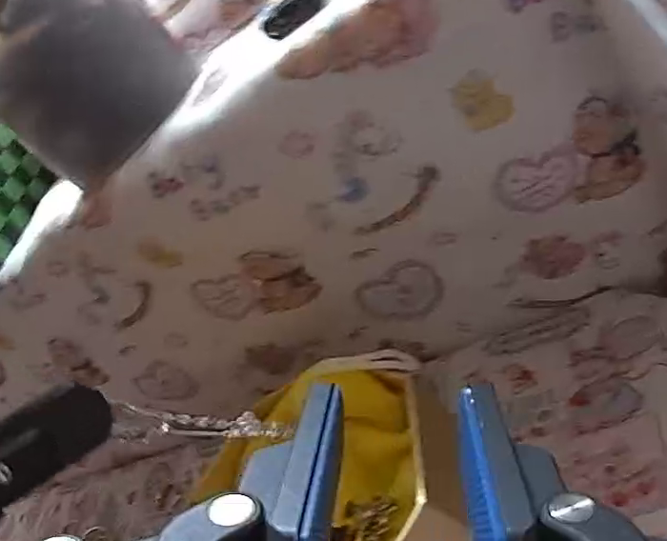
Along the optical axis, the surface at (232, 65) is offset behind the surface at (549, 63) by 4.0 cm.
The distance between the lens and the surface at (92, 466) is 37.1 cm.
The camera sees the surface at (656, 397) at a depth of 17.4 cm.
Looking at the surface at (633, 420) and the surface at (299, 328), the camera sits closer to the surface at (633, 420).
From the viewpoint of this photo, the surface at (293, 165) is 18.3 cm away.
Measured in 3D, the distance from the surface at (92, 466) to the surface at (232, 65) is 30.3 cm.
